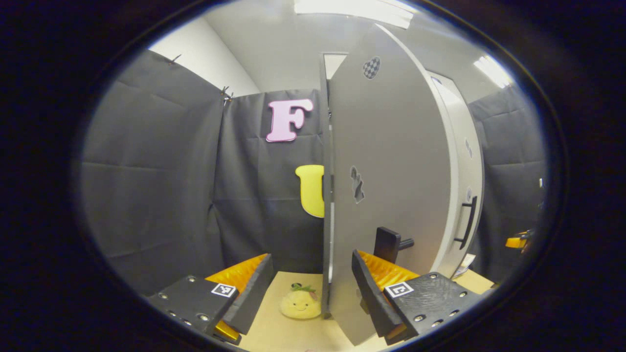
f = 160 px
1. what depth is the point at [254, 165] at
(Unit: centimeters) Digits only.
89.7
2. what depth is the point at [313, 131] at
(Unit: centimeters) Digits only.
94.6
3. what depth is the point at [276, 224] at
(Unit: centimeters) Digits only.
87.9
4. what depth is the point at [280, 73] at
(Unit: centimeters) Digits only.
198.7
5. what depth is the point at [291, 249] at
(Unit: centimeters) Digits only.
88.2
6. what depth is the point at [302, 136] at
(Unit: centimeters) Digits only.
93.6
